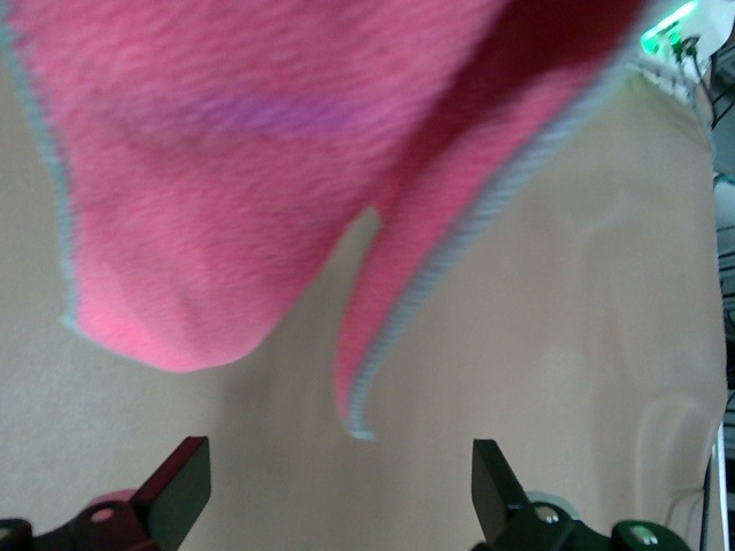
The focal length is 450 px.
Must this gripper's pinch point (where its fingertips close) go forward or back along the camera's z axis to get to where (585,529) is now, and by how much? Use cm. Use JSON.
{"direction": "back", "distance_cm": 6.0}

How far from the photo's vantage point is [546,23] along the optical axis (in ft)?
0.35

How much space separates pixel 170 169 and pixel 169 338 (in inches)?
4.12

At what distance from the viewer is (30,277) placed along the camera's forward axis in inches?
13.15

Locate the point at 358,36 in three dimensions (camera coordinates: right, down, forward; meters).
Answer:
(-0.003, -0.063, 0.115)

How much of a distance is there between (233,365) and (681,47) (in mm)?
828

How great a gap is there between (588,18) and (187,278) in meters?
0.17

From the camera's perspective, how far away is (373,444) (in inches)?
16.31

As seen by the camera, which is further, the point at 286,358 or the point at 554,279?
the point at 554,279

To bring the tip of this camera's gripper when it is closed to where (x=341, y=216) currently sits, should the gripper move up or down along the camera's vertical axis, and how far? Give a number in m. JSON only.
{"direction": "up", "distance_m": 0.086}

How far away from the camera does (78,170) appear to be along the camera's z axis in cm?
15.1

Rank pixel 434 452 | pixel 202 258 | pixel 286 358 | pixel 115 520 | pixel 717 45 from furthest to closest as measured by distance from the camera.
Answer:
pixel 717 45
pixel 434 452
pixel 286 358
pixel 202 258
pixel 115 520

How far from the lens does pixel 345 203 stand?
15.8cm

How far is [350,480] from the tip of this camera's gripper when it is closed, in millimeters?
262

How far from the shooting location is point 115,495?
1.064 feet

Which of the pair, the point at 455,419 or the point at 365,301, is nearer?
the point at 365,301

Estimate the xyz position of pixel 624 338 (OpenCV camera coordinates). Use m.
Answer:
(0.329, 0.075, 0.574)

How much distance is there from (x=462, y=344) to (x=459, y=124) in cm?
37.2

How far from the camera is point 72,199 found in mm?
163

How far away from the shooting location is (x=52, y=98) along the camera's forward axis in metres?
0.13

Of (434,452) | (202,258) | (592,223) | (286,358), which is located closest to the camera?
(202,258)

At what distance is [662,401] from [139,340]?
62.5cm

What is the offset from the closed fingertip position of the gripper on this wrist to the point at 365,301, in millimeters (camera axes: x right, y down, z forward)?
(8, -54, 9)

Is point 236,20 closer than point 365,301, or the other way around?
point 236,20

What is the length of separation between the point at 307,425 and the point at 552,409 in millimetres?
287

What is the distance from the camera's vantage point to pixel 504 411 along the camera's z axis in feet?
1.57

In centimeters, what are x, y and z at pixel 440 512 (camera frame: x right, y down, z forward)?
(6.7, 22.4, 42.6)
